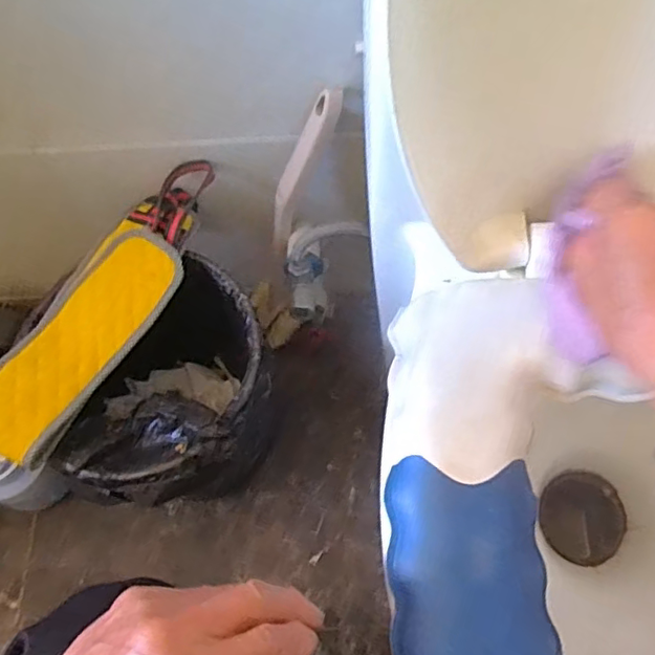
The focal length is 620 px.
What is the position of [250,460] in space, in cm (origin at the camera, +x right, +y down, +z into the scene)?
(-10.0, 17.5, 81.3)

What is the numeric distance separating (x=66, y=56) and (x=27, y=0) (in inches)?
2.75

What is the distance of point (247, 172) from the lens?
718 mm

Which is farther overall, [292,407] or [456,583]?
[292,407]

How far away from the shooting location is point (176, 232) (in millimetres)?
637

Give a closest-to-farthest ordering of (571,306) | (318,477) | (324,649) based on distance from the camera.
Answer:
(571,306), (324,649), (318,477)

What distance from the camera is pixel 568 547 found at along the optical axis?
55.5cm

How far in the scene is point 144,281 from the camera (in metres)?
0.626

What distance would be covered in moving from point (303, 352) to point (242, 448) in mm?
150

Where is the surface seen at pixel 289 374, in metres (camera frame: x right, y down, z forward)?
(-0.051, 0.064, 0.840)

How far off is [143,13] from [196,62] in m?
0.060

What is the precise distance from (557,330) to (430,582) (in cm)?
17.1

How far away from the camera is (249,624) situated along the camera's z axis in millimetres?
298

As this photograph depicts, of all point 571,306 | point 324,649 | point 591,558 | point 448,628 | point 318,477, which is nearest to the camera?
point 448,628

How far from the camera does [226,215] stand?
29.55 inches

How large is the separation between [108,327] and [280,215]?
0.211 metres

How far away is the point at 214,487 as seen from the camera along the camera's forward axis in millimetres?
790

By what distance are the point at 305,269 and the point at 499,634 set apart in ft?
1.349

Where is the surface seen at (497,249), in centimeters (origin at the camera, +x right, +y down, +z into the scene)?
(11.4, -5.2, 41.8)

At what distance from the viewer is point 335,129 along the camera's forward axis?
591 millimetres

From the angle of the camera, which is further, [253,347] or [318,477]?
[318,477]

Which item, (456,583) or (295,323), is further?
(295,323)

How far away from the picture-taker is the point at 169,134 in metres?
0.667
